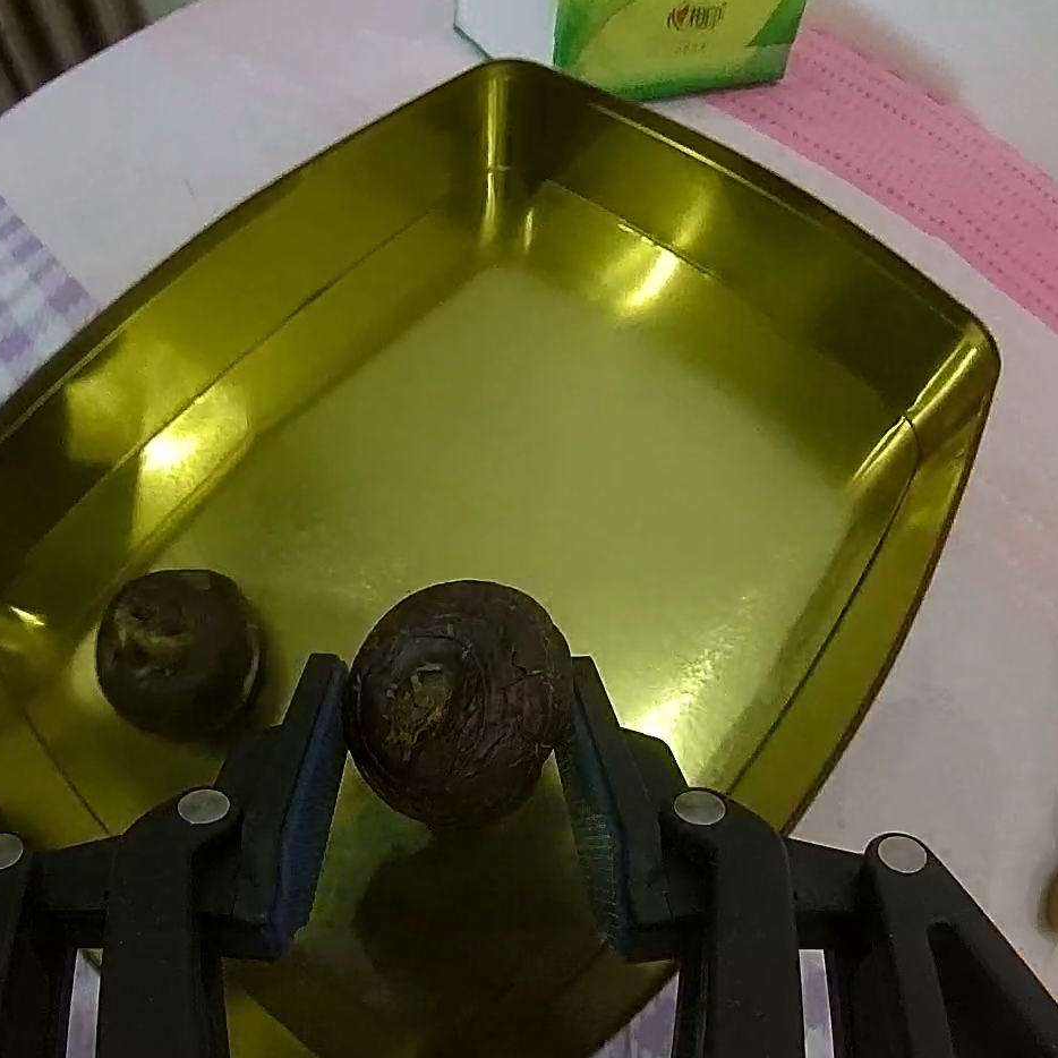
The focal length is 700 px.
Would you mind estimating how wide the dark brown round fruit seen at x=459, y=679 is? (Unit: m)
The dark brown round fruit seen at x=459, y=679: about 0.034 m.
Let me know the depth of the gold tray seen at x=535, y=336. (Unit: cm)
Close to 19.8 cm.
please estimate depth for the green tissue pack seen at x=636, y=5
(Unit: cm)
Roughly 21.0 cm from the viewpoint.
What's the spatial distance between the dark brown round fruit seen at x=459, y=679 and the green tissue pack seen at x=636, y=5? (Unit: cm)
That's roughly 24.9 cm.
